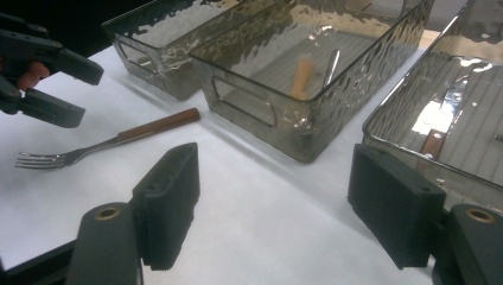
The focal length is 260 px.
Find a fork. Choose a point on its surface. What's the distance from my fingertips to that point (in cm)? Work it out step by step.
Where the fingertips would meet: pixel (271, 157), depth ~ 11.2 cm
Fork: pixel (108, 143), depth ~ 30.0 cm
Forward = object depth - fingertip depth = 30.0 - 11.2 = 18.8 cm
Right of the fingertips ~ -17.5 cm
Down from the fingertips ~ -0.6 cm
Total distance = sqrt(forward**2 + right**2 + down**2) = sqrt(18.8**2 + (-17.5)**2 + (-0.6)**2) = 25.7 cm
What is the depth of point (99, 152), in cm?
29.7
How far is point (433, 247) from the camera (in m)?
0.069
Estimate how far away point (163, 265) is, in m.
0.069
